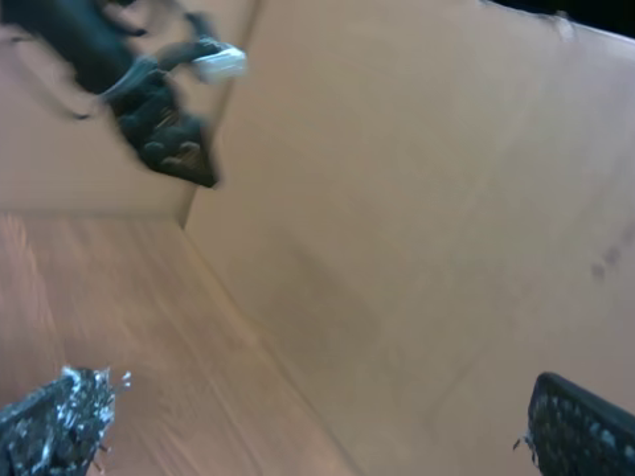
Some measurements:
Query: Not the pixel distance, the real one: how far is the spot at pixel [253, 128] from the spot at pixel [139, 355]? Report lengths in millimeters. Roughly is fine. Answer in a sentence.
Result: Between the spot at pixel [253, 128] and the spot at pixel [139, 355], the distance is 546 mm.
Query: Say how far the spot at pixel [259, 270] is from the spot at pixel [110, 191]. Report lengths in millimeters. Roughly is fine. Answer in a sentence.
Result: The direct distance between the spot at pixel [259, 270] and the spot at pixel [110, 191] works out to 464 mm.
Query: Which is at a greater distance from the camera, the spot at pixel [110, 191] or the spot at pixel [435, 364]? Answer in a sentence.
Result: Of the two, the spot at pixel [110, 191] and the spot at pixel [435, 364], the farther is the spot at pixel [110, 191].
Query: Q: distance between the spot at pixel [435, 364] and the spot at pixel [16, 119]? Report lengths in millimeters. Roughly is fine. Answer in a sentence.
Result: Between the spot at pixel [435, 364] and the spot at pixel [16, 119], the distance is 938 mm.
Query: How far from the camera would you say the spot at pixel [16, 119] is? Report lengths in millimeters. Roughly is fine. Answer in a sentence.
Result: From the lens, the spot at pixel [16, 119] is about 880 mm away.
